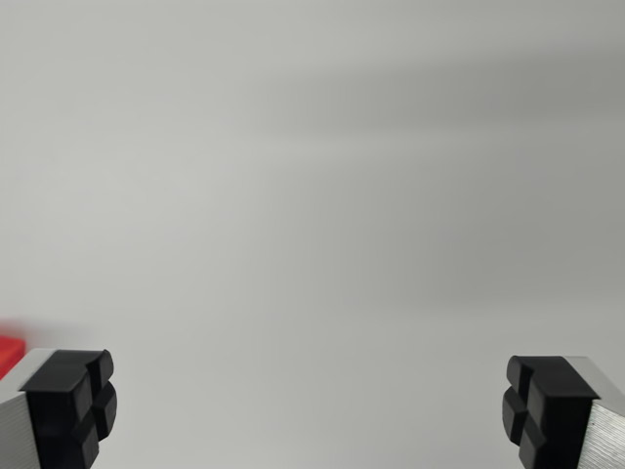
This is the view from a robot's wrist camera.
Question: Give the depth of the spot at pixel <474, 265> relative to the camera.
Answer: About 0.449 meters.

Question: What's the camera depth reading for the red cube @ <9, 350>?
Answer: It's roughly 0.441 meters from the lens.

Question: Give me the depth of the plain pale grey worktop @ <322, 195>.
Answer: Roughly 0.433 meters.

Question: distance camera the spot at pixel <128, 25>
Answer: I'd say 0.398 meters.

Question: For my depth test, please say which of the spot at pixel <154, 82> and the spot at pixel <355, 416> is the farther object.
Answer: The spot at pixel <355, 416> is deeper.

Question: Depth estimate for the spot at pixel <394, 292>, please.
Answer: Roughly 0.455 meters.

